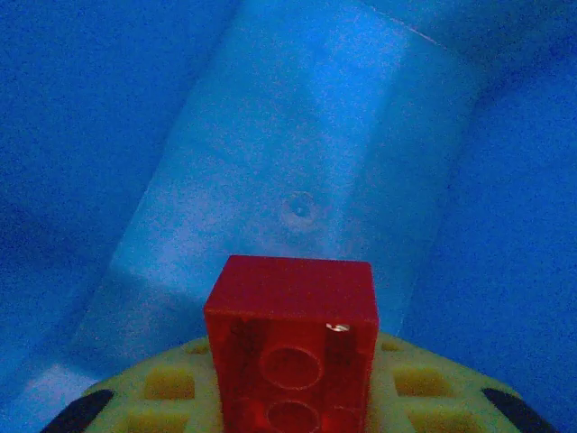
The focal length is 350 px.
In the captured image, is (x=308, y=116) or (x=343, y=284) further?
(x=308, y=116)

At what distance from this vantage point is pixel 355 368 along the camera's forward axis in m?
0.065

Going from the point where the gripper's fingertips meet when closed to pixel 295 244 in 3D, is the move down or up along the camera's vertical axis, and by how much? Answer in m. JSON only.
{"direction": "up", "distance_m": 0.024}

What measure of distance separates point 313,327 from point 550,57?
152 mm

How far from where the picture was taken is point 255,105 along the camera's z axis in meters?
0.158

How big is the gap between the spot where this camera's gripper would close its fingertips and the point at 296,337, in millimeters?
31

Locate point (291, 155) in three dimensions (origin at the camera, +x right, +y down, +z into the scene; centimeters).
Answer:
(0.1, -2.9, 15.8)

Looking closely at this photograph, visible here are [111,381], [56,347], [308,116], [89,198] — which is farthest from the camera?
[308,116]

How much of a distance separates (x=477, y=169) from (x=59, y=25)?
6.15 inches

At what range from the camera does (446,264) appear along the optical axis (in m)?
0.149

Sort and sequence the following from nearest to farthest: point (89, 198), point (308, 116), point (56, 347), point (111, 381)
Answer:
point (111, 381) < point (89, 198) < point (56, 347) < point (308, 116)

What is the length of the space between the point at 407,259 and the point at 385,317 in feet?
0.092

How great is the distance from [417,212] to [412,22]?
0.094 m

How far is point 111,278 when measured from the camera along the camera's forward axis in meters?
0.138

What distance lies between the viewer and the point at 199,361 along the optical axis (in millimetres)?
75

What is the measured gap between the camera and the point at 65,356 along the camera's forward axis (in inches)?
5.16

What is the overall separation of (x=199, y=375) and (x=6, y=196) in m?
0.051

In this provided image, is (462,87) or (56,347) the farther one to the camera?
(462,87)

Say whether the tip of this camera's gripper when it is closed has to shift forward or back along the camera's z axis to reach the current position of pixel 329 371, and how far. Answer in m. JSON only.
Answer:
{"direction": "back", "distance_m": 0.026}

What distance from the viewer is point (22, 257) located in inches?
3.20

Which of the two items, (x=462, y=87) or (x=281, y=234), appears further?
(x=462, y=87)

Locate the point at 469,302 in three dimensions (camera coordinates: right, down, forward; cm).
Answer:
(6.5, 3.0, 12.8)

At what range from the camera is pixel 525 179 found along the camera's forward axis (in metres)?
0.125

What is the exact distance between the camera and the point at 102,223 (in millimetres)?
117

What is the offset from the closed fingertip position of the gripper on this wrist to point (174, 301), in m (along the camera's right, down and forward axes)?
(-0.048, -0.002, 0.049)

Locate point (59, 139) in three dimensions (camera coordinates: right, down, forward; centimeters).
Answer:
(-5.0, -1.8, 7.6)
